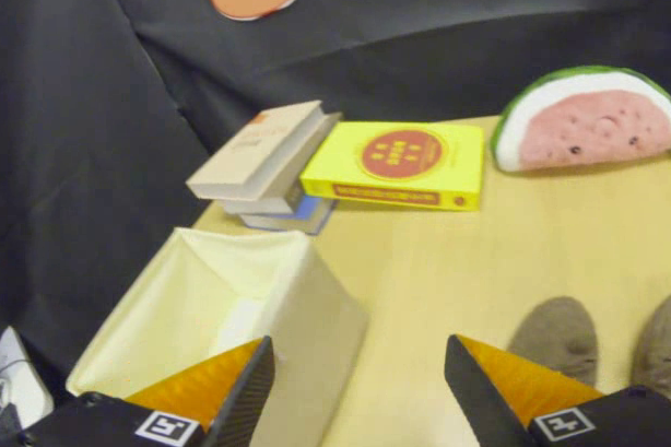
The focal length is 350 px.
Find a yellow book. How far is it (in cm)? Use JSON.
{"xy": [401, 164], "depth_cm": 52.0}
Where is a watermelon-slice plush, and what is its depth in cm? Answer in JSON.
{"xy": [588, 119], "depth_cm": 40.4}
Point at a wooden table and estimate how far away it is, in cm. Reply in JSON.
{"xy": [531, 245], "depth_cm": 39.3}
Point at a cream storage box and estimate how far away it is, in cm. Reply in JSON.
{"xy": [270, 300], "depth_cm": 24.7}
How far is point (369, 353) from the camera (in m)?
0.341
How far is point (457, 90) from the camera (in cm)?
75.1
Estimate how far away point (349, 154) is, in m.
0.564
